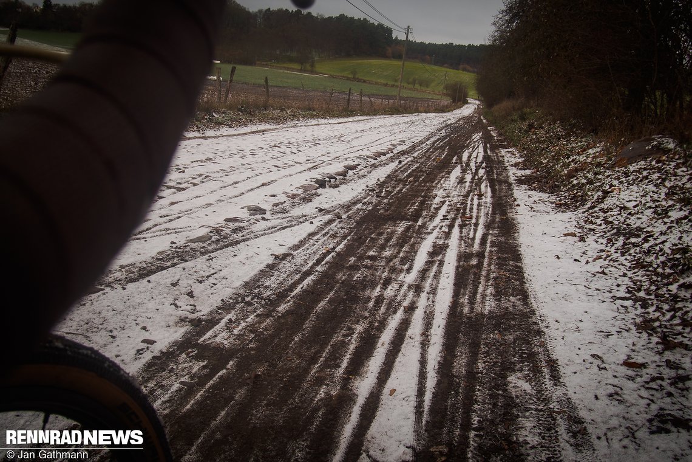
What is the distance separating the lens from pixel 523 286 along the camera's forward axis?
4.36m

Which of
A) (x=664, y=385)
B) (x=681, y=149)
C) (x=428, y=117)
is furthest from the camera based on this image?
(x=428, y=117)

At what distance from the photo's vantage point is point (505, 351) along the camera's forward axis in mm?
3287

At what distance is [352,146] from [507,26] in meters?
11.8

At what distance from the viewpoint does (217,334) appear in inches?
129

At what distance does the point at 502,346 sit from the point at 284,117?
48.0 feet

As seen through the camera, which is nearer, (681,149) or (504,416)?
(504,416)

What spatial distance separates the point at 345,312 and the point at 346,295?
303 millimetres

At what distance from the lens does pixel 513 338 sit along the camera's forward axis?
11.3 feet

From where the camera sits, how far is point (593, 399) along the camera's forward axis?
2.79 m

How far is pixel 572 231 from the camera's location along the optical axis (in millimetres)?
5926

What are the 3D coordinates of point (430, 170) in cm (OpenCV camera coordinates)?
(231, -165, 1014)

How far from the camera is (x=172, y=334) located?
3197 mm

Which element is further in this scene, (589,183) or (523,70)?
(523,70)

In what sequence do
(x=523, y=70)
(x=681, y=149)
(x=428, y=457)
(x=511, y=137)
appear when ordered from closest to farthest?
1. (x=428, y=457)
2. (x=681, y=149)
3. (x=523, y=70)
4. (x=511, y=137)

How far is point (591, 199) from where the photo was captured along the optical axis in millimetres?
6879

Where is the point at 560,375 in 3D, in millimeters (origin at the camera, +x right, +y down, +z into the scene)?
(1737, 1167, 3008)

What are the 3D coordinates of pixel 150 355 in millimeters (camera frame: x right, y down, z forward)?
(-1546, 988, 2943)

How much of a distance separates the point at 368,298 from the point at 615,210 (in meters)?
4.76

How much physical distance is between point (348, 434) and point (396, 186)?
20.8 ft

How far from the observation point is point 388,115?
26.3 metres

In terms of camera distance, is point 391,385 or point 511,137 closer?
point 391,385

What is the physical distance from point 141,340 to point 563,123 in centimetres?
1425
